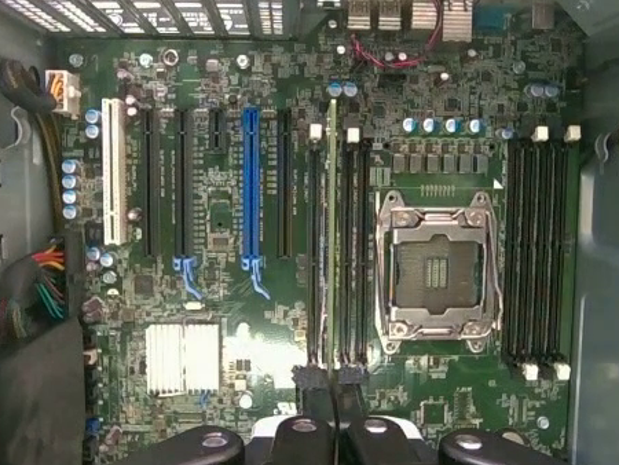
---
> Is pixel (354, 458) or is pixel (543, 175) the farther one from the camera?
Comparing pixel (354, 458) with pixel (543, 175), the object at greater depth is pixel (543, 175).
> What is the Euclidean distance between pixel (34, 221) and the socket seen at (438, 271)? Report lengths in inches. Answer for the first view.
The 3D distance between pixel (34, 221) and the socket seen at (438, 271) comes to 9.6 inches.
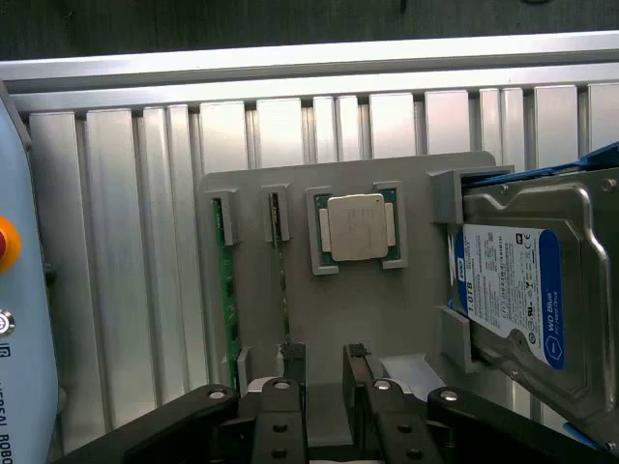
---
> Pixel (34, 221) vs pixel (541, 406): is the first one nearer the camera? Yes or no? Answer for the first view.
yes
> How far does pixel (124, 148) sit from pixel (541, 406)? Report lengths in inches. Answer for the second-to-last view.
The real-world distance between pixel (541, 406) and pixel (124, 148) is approximately 12.4 inches.
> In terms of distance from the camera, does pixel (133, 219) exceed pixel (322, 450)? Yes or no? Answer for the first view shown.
yes
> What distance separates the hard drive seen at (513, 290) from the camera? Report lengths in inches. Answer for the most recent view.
The scene depth at the hard drive seen at (513, 290) is 7.3 inches.
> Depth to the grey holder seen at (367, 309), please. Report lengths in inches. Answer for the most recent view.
The depth of the grey holder seen at (367, 309) is 10.6 inches.
